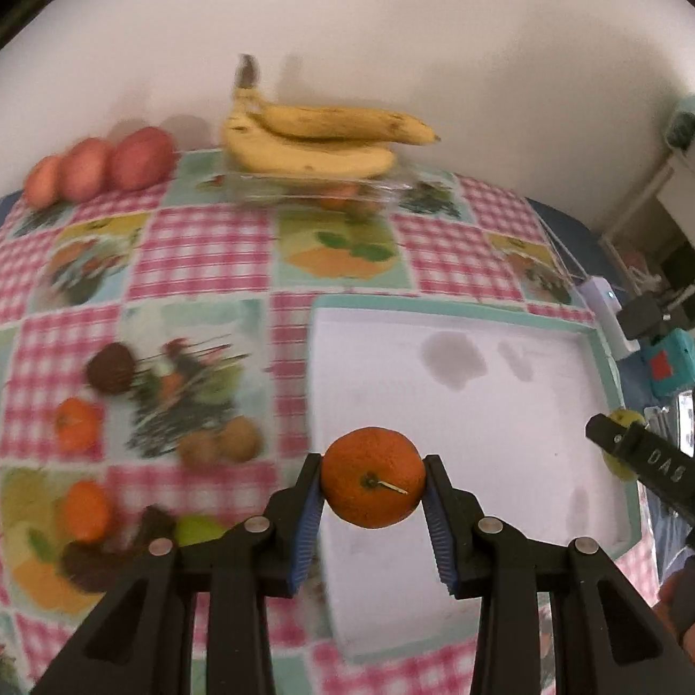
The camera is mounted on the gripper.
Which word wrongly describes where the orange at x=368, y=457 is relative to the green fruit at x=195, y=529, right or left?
Left
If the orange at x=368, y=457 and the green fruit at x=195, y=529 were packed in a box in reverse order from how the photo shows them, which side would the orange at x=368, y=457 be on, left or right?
Left
